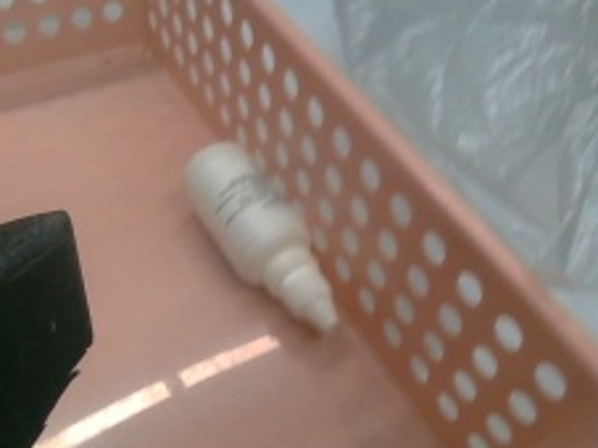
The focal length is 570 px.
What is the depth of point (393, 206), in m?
0.162
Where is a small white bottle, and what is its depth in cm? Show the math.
Location: (251, 222)
Opposite edges: (195, 160), (335, 321)
Span in pixels = sqrt((335 - 195)^2 + (321 - 160)^2) = 213 px
True span: about 8.0 cm
Depth = focal length * true span / span in pixels = 570 * 8.0 / 213 = 21.4 cm
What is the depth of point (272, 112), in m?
0.202
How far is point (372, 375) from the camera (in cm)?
20.3
